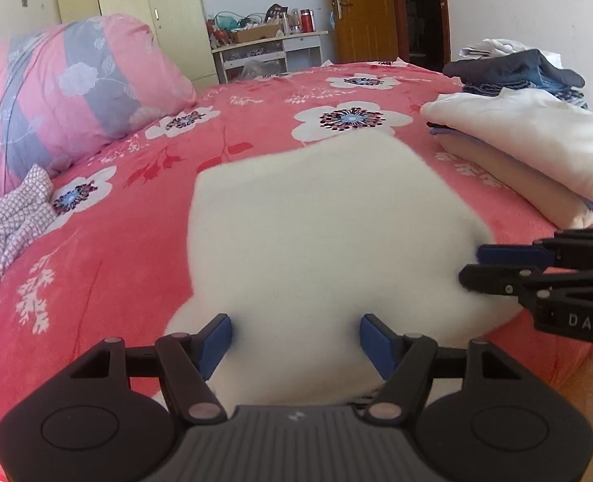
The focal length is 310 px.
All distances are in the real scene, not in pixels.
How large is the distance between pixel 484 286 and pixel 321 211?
0.125 metres

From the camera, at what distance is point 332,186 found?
250 mm

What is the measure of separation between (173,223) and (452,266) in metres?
0.316

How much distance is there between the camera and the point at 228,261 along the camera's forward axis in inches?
7.69

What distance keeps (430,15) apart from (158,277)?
3.432 meters

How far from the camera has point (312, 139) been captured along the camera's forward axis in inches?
20.52

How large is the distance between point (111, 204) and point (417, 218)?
0.478 metres

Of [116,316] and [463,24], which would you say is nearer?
[116,316]

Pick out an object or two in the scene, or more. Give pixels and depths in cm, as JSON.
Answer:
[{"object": "bed", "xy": [137, 232], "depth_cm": 36.5}]

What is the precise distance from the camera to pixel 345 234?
0.202m

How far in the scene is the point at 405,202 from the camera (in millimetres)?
222

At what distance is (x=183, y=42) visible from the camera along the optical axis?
173.2 cm

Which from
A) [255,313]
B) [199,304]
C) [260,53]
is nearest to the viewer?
[255,313]

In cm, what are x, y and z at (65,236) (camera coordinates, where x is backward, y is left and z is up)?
(-40.5, 38.1, 1.2)

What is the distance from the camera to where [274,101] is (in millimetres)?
778

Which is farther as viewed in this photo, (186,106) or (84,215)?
(186,106)

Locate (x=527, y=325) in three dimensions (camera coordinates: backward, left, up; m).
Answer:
(-0.178, -0.175, -0.062)

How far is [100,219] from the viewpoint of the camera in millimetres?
421
